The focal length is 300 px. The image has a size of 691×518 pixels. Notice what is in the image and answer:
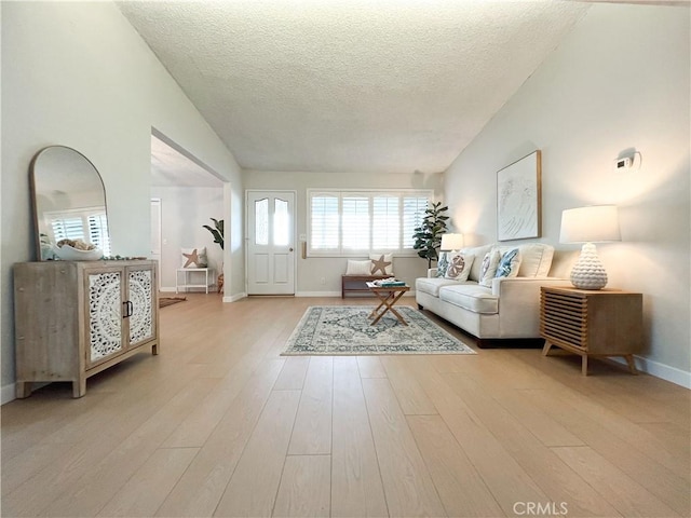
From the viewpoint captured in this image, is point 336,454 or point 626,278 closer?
point 336,454

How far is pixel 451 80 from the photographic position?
3.23 metres

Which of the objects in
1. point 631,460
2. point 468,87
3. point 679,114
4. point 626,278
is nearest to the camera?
point 631,460

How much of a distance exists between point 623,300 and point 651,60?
1.60m

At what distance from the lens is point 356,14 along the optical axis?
2.41 metres

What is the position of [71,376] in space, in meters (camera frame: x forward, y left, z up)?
(1.61, 1.47, -0.63)

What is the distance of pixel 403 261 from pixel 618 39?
13.8 feet

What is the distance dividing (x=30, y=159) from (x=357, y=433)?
90.8 inches

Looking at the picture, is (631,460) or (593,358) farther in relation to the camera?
(593,358)

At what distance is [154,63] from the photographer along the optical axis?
9.24ft

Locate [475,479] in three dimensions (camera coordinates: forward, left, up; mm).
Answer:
(1018, -443, -752)

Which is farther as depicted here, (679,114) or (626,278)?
(626,278)

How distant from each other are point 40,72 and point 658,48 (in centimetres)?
382

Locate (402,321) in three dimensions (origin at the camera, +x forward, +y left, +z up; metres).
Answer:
(3.28, -0.62, -0.68)

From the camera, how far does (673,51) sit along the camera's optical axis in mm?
1861

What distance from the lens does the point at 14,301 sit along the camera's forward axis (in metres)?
1.58

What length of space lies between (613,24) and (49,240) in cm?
414

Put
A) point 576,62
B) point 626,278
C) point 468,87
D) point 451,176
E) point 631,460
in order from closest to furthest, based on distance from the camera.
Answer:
point 631,460 → point 626,278 → point 576,62 → point 468,87 → point 451,176

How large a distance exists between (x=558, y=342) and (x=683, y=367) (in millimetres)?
617

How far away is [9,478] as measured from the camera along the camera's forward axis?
1016 millimetres

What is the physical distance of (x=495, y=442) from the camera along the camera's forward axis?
1.22 metres

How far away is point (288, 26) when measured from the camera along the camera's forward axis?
2518mm

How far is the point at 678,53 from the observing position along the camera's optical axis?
1833 mm
